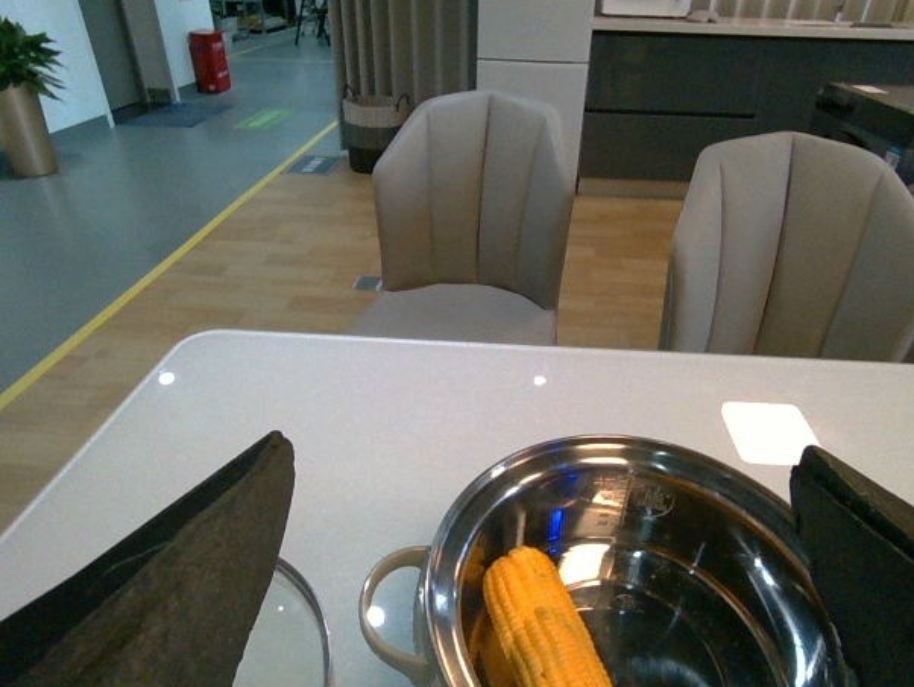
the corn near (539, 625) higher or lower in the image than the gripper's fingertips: lower
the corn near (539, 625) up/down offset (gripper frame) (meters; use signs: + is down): 0.240
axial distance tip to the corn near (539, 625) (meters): 0.132
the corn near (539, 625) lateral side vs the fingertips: right
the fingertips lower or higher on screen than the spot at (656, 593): higher
